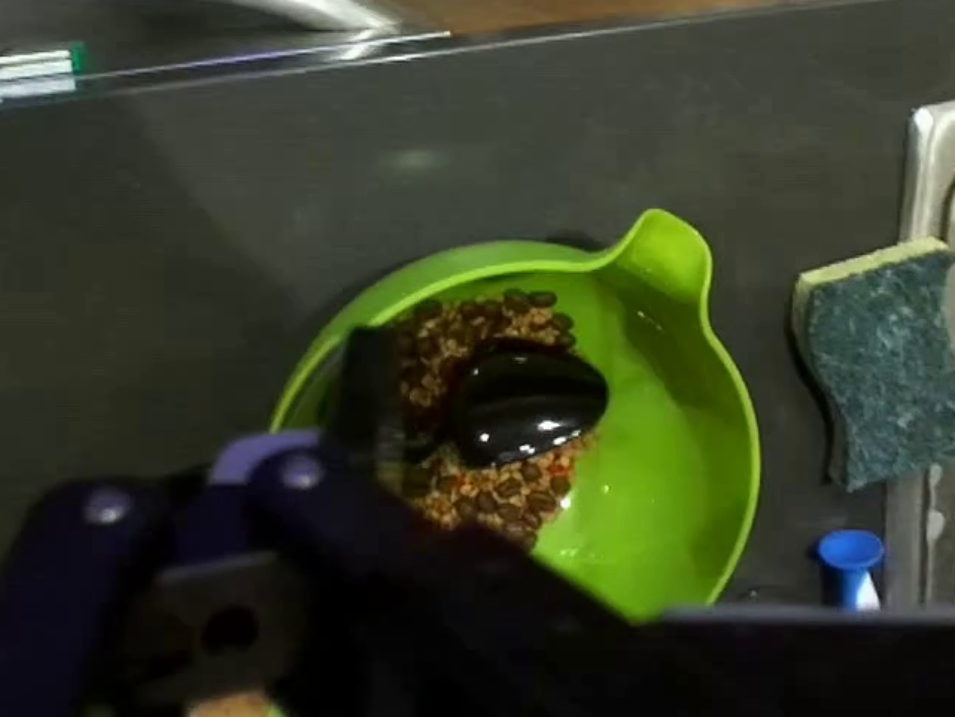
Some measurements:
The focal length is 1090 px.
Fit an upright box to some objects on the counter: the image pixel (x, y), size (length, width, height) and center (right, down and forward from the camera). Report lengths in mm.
- blue plastic cap: [842, 549]; [30, 10, 16]; [184, 94, 550] mm

